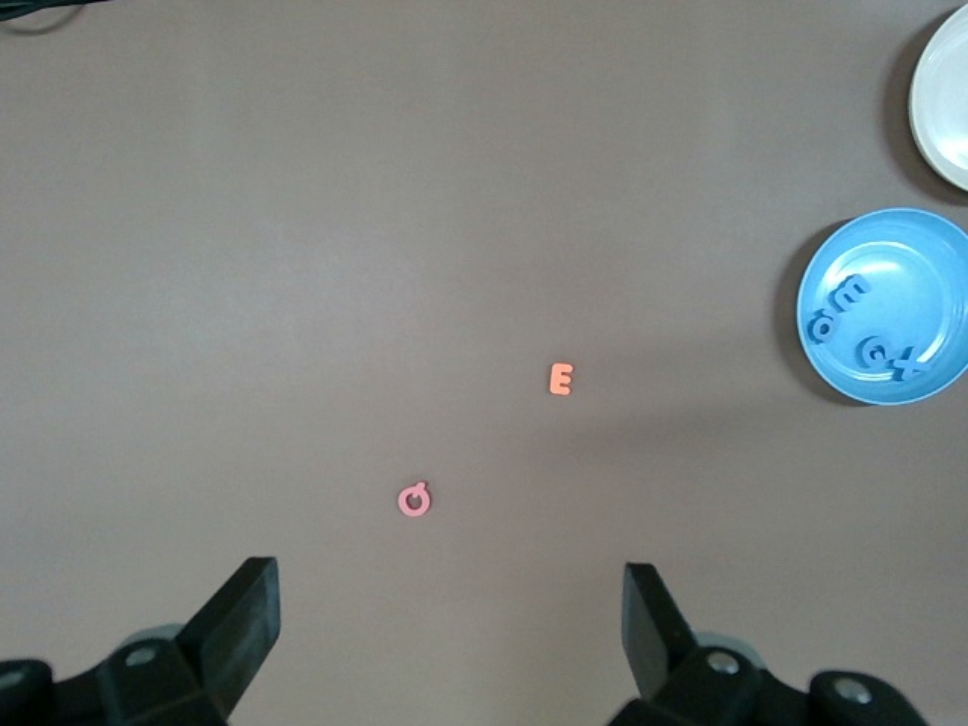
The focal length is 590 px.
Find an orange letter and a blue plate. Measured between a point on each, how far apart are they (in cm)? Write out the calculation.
Orange letter: pixel (560, 386), depth ~ 61.2 cm
Blue plate: pixel (882, 303), depth ~ 60.4 cm
Offset across the image ~ 34.6 cm
Depth offset = 61.2 - 60.4 = 0.8 cm
Distance = sqrt(offset across the image**2 + depth offset**2) = sqrt(34.6**2 + 0.8**2) = 34.6 cm
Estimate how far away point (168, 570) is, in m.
0.64
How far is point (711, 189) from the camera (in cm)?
60.0
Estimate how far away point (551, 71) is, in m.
0.59
